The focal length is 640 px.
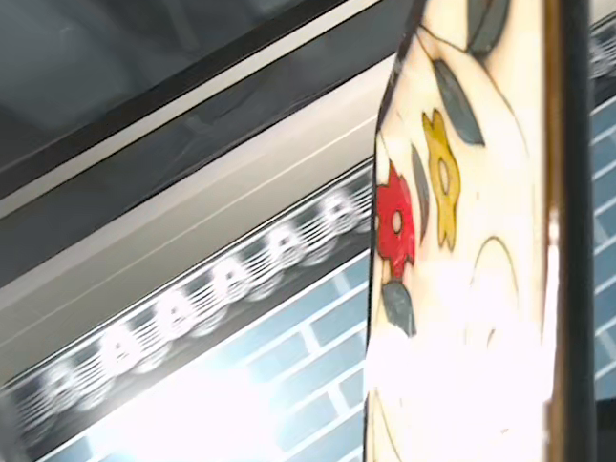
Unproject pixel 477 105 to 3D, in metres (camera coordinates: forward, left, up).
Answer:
(0.107, -0.029, 0.020)

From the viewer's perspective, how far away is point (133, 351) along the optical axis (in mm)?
910

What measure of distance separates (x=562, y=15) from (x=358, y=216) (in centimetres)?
75.5

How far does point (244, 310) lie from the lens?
863 mm

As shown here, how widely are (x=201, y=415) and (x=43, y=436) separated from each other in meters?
0.193

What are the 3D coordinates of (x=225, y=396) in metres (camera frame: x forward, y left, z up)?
(0.849, 0.081, -0.181)

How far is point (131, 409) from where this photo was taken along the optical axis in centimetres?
89.2

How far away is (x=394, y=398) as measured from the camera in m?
0.188

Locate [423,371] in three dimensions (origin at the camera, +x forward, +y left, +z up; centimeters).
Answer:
(15.1, -2.7, -3.1)

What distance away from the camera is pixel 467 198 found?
114 mm

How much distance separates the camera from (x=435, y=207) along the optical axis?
140 mm

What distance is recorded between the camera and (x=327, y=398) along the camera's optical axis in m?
0.798

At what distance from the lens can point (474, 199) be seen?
10.9cm

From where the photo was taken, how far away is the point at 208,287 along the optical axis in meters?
0.889
